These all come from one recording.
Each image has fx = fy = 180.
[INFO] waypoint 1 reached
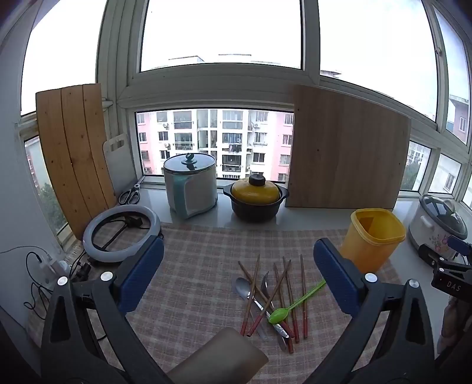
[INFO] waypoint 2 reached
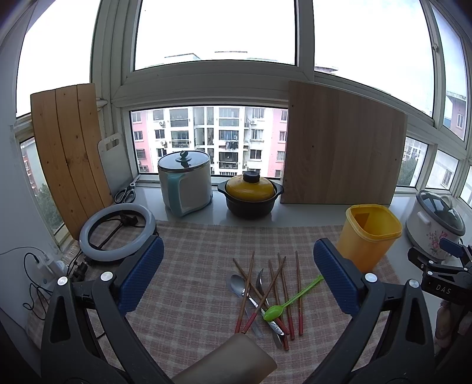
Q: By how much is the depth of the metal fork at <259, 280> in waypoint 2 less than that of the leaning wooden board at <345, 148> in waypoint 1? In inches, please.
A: 7.3
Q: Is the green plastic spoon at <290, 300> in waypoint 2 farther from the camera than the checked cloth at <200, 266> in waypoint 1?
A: No
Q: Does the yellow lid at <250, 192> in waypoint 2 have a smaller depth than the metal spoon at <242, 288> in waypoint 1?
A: No
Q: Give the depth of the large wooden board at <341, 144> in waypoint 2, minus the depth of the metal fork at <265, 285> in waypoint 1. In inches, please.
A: 7.7
